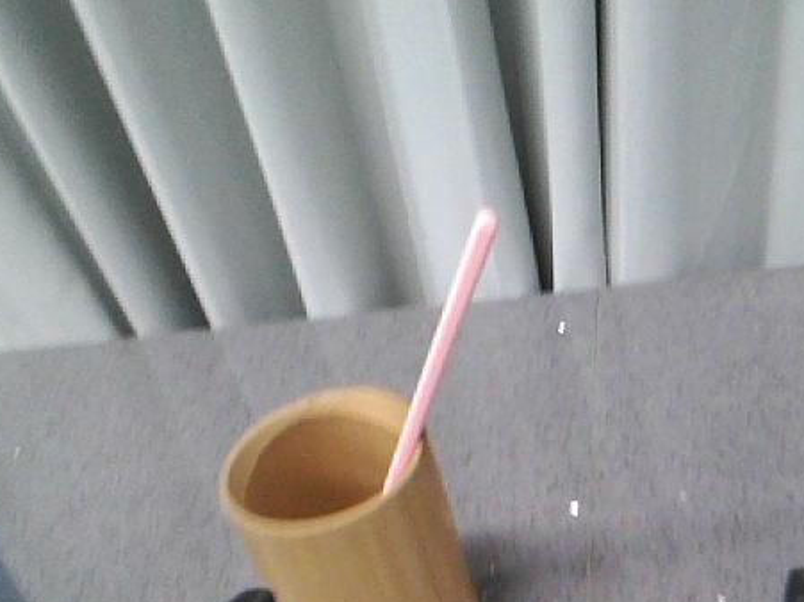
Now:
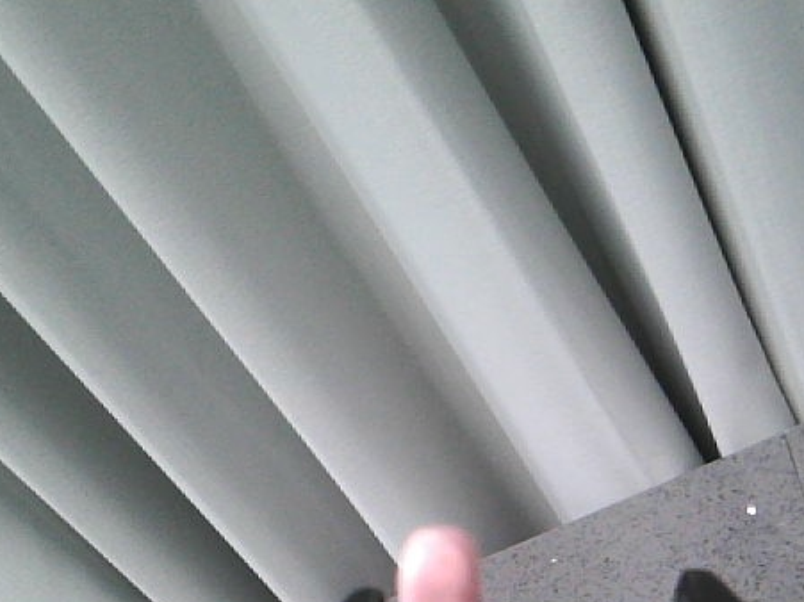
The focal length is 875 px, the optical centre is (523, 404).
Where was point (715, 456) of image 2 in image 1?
[549, 288]
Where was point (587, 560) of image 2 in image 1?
hidden
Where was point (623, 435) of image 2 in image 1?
[494, 255]
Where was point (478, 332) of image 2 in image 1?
[419, 148]
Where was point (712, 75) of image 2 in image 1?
[631, 36]
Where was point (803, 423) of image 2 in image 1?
[611, 285]
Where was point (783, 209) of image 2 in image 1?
[645, 139]
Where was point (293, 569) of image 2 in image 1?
[218, 276]
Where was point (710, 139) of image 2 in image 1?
[616, 77]
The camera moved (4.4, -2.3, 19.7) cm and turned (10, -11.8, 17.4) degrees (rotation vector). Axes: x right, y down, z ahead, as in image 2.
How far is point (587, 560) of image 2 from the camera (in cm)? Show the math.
Same point in image 1: hidden, so can't triangulate
Depth ≈ 44.5 cm
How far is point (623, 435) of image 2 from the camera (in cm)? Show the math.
Same point in image 1: (494, 255)
Lens distortion: small
With the camera's turn undone = (494, 255) rotated by (-10, 11.8, -17.4) degrees = (652, 395)
Shift in y = 395 − 435 = -40 px
Pixels from centre = 395 − 404 = -9 px
Depth = (focal length × move down − pixels from centre × move ahead) ÷ shift = (875 × (-2.3) − (-9) × 19.7) ÷ (-40) = (-2012.5 − (-177.3)) ÷ (-40) = -1835.2 ÷ (-40) = 45.9 cm
